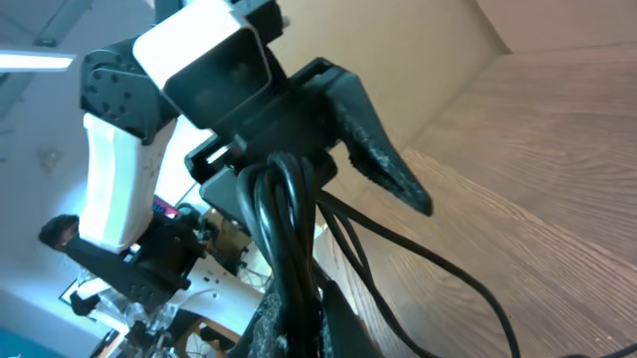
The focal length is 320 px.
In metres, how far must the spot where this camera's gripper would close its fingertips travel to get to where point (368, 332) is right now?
0.59

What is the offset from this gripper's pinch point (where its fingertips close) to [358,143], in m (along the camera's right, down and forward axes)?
(0.023, -0.052, 0.074)

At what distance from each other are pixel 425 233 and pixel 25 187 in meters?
3.83

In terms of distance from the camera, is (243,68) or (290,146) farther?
(290,146)

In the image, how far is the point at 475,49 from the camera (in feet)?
3.13

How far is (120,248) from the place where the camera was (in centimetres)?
35.4

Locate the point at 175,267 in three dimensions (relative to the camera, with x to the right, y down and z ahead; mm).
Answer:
(-169, 108, 389)

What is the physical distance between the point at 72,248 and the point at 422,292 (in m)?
0.53

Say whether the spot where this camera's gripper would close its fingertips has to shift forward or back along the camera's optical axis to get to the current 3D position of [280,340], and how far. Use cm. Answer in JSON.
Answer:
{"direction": "back", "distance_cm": 3.4}

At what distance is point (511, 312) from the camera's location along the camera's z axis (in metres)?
0.45

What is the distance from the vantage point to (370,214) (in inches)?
35.35

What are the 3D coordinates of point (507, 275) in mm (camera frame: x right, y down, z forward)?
(290, 150, 487)

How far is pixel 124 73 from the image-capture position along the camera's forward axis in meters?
0.23

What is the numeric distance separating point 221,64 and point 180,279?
326 mm

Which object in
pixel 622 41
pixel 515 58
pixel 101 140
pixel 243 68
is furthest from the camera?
pixel 515 58

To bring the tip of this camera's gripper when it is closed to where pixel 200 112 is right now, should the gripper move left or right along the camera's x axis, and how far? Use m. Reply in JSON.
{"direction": "left", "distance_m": 0.051}

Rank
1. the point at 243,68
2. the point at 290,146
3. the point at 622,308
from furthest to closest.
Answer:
the point at 622,308, the point at 290,146, the point at 243,68

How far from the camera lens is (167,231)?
0.41 metres

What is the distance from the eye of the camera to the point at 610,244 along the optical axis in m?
0.41

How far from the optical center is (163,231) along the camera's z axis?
0.41m

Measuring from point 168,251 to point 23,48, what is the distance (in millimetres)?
2770

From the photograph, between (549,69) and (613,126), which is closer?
(613,126)

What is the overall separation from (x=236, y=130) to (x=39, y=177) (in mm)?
3872

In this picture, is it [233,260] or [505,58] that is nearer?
[505,58]

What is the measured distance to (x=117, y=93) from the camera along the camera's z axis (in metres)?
0.23

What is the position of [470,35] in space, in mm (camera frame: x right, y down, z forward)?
(454, -418, 941)

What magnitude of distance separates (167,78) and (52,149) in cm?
375.0
